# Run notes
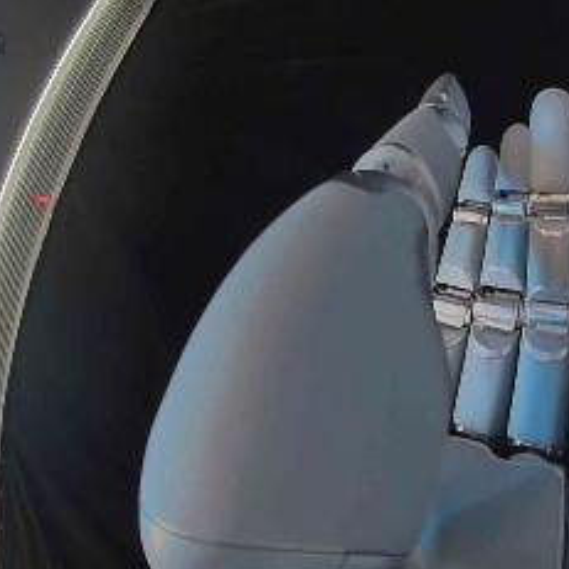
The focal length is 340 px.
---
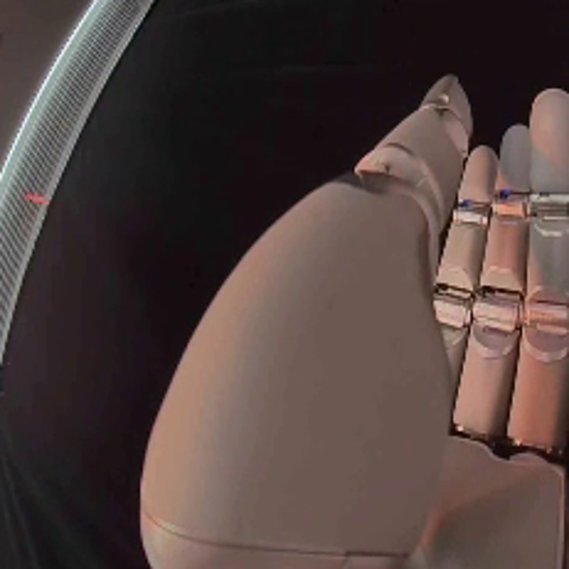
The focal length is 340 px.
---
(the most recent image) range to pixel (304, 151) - 84 cm
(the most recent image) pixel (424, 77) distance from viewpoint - 74 cm
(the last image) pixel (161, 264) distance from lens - 96 cm
